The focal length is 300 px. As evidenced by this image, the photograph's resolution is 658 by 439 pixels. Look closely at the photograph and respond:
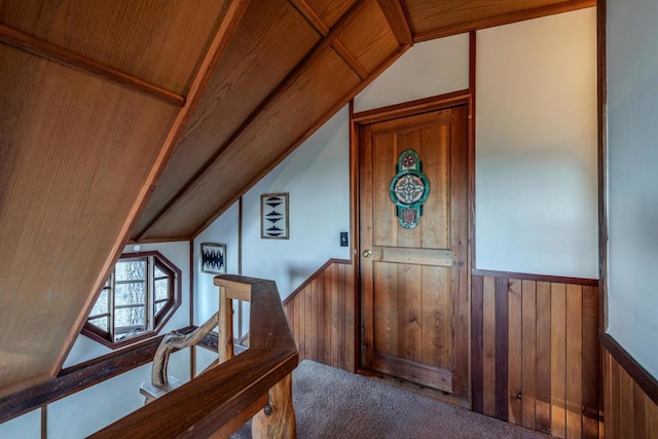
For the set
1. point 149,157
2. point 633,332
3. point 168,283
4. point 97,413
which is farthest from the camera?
point 168,283

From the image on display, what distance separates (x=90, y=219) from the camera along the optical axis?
165 centimetres

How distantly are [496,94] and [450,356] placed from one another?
1711 mm

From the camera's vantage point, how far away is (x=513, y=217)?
176 cm

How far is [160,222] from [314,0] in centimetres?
233

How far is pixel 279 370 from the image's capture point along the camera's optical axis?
0.69 meters

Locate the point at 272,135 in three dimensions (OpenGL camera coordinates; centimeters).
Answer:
(-43, 65, -231)

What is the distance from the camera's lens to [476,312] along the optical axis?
185cm

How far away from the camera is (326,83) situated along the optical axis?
6.79 ft

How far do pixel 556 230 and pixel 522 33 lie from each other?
3.81 ft

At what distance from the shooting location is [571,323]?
1615 millimetres

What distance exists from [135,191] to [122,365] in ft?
7.02

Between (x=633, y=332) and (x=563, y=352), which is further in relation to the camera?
(x=563, y=352)

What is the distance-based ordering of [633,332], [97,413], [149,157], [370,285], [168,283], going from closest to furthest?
[633,332], [149,157], [370,285], [97,413], [168,283]

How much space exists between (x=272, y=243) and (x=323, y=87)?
1.43 meters

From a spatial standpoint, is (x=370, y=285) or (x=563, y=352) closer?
(x=563, y=352)

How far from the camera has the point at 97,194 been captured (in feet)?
5.15

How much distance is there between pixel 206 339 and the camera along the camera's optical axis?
340cm

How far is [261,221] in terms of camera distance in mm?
2857

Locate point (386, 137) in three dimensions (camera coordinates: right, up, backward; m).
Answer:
(0.43, 0.62, -2.24)

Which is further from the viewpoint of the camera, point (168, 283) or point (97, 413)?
point (168, 283)

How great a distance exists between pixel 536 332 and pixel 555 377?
25cm

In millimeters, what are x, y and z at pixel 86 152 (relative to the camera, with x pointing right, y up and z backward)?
(-1113, 307, -1376)
